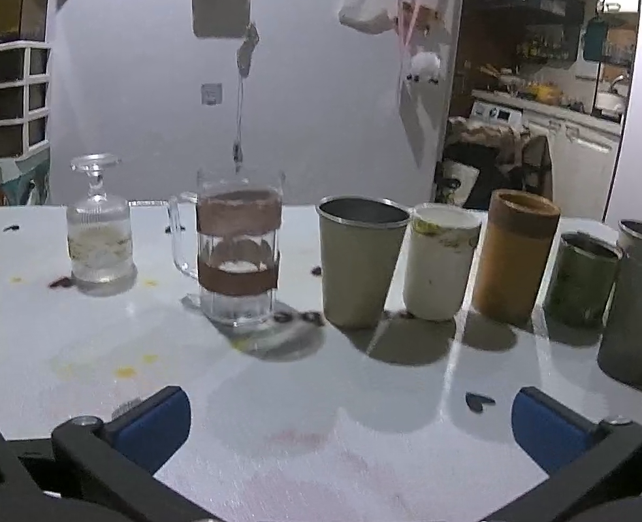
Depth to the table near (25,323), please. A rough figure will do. about 15 in
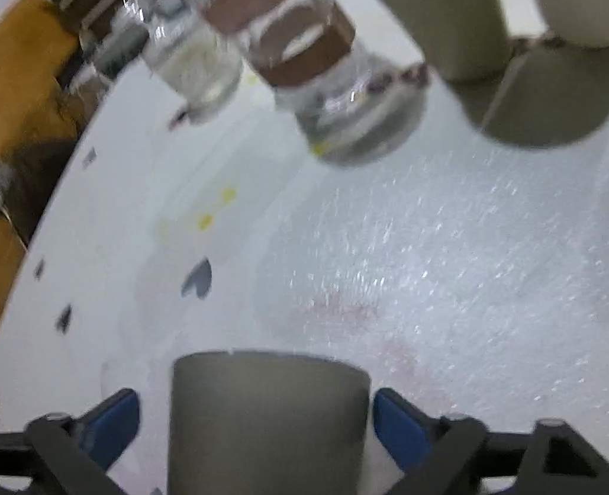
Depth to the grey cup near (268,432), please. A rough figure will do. about 4 in
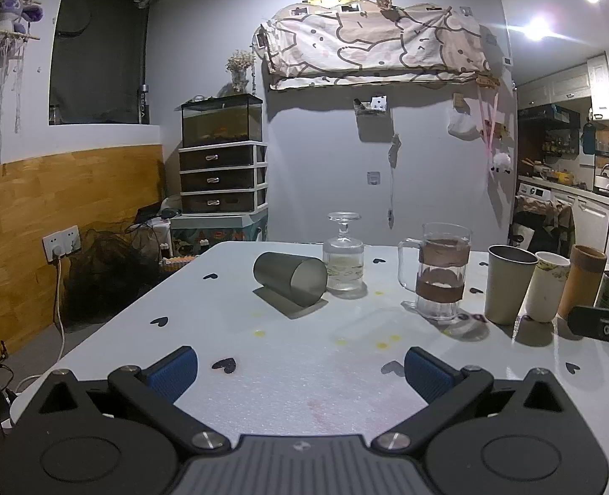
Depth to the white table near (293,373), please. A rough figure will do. about 13 in
